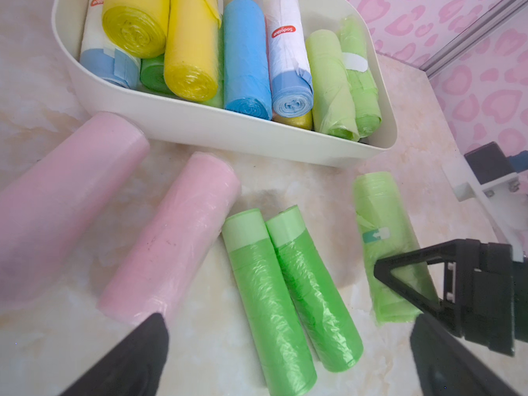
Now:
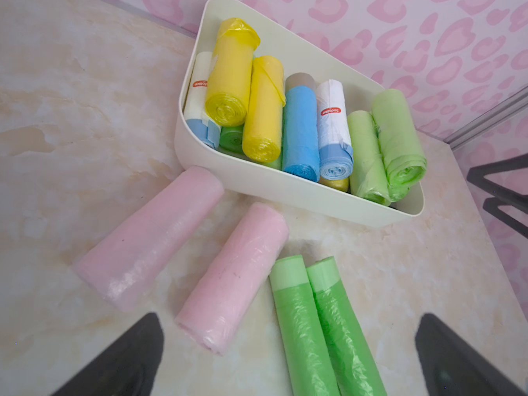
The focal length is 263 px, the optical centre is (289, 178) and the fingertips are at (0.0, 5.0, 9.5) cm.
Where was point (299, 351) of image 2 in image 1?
[261, 314]
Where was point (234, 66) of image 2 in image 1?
out of view
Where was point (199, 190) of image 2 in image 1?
[112, 143]
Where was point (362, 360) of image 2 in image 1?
[334, 312]
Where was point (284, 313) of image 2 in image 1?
[242, 275]
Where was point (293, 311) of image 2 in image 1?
[250, 272]
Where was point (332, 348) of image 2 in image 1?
[300, 303]
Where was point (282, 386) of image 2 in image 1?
[247, 351]
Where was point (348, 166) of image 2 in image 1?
[308, 97]
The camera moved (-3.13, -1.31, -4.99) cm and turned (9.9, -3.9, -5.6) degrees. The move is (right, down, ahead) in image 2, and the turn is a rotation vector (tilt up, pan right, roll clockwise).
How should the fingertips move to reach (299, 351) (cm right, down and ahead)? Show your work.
Match in image 1: (261, 314)
Lens distortion: small
Without the rotation = (261, 314) rotated by (-9.9, 3.9, 5.6) degrees = (260, 374)
Shift in x = 260 - 299 = -39 px
Pixels from centre = 260 - 289 = -29 px
Depth = (focal length * move right - pixels from centre * move ahead) / shift = (263 * (-3.13) - (-29) * (-4.99)) / (-39) = (-823.19 - 144.71) / (-39) = -967.9 / (-39) = 24.8 cm
Right of the camera ~ 1.0 cm
Down from the camera ~ 15.3 cm
Offset = (right, down, depth) - fingertips = (1.0, 15.3, 24.8) - (0.0, 5.0, 9.5) = (1.0, 10.3, 15.3) cm
Between the fingers? no
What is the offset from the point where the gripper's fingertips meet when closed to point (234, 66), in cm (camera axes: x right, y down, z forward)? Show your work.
Match in image 1: out of view, so can't triangulate
Depth by eye ~ 29.6 cm
Right of the camera ~ -6.2 cm
Down from the camera ~ -11.8 cm
Offset = (right, down, depth) - fingertips = (-6.2, -11.8, 29.6) - (0.0, 5.0, 9.5) = (-6.2, -16.8, 20.1) cm
Between the fingers? no
